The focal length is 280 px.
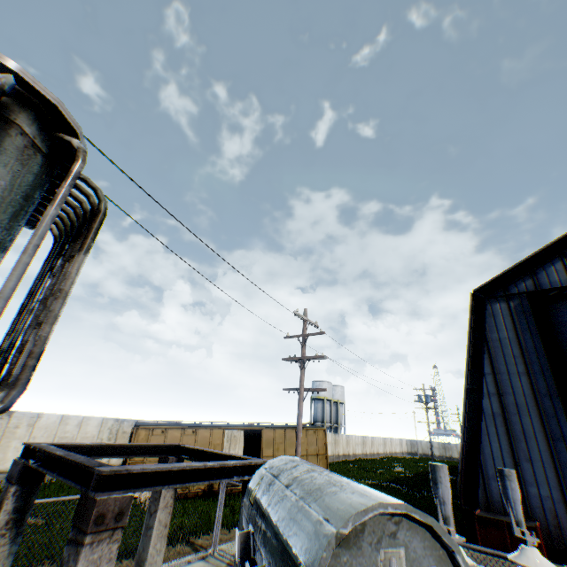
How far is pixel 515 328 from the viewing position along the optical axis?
13961 millimetres

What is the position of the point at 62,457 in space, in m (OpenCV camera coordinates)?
(-2.37, 1.87, 3.04)

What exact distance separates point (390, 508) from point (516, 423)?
1587 cm

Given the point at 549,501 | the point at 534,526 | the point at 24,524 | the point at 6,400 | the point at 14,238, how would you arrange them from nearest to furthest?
the point at 6,400
the point at 14,238
the point at 24,524
the point at 534,526
the point at 549,501

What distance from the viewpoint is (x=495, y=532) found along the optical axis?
1055 cm

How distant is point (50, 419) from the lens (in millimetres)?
16984

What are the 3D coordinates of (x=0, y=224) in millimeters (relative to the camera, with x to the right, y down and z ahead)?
(-2266, -472, 2270)

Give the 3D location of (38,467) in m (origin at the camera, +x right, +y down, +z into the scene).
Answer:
(-2.84, 2.13, 3.28)

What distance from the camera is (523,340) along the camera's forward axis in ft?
44.6

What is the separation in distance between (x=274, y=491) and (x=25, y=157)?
3.36 metres

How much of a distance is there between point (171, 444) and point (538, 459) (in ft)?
48.8

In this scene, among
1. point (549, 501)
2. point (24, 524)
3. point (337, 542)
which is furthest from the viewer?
point (549, 501)

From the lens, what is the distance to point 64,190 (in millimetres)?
2404

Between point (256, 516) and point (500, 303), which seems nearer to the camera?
point (256, 516)

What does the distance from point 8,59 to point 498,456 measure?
59.6 ft

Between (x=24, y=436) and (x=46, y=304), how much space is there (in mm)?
19587

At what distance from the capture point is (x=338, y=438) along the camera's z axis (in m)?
43.8

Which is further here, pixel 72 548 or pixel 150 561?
pixel 150 561

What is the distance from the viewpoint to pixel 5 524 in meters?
3.38

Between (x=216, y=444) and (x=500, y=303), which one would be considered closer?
(x=500, y=303)

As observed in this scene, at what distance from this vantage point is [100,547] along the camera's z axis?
7.75 ft

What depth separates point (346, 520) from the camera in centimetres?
121

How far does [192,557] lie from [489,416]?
13.4m
